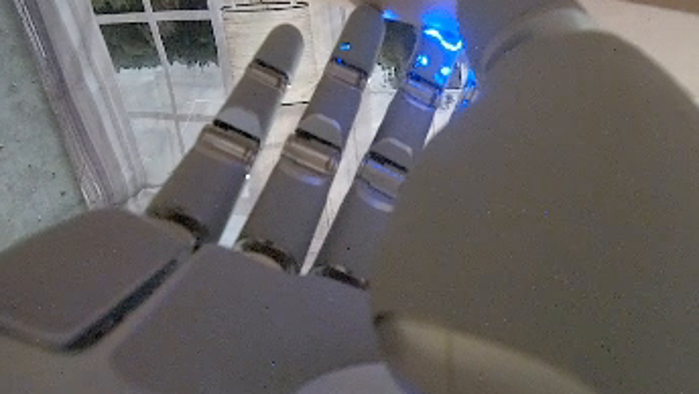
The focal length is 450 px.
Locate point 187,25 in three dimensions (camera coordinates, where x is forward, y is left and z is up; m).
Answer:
(0.562, 0.197, 0.197)

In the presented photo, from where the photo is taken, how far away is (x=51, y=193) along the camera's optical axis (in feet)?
2.50

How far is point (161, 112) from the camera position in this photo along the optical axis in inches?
25.14

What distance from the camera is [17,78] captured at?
2.260 ft

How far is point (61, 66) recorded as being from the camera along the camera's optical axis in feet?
2.11

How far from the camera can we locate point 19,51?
688 millimetres

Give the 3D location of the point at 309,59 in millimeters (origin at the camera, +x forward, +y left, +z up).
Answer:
(528, 45, 150)

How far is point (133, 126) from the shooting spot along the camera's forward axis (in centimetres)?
66.9

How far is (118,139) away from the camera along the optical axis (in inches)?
26.98

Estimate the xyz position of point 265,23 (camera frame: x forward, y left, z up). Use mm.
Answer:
(525, 97, 188)

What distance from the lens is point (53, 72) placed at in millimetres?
652

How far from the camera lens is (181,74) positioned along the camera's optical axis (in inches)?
23.55
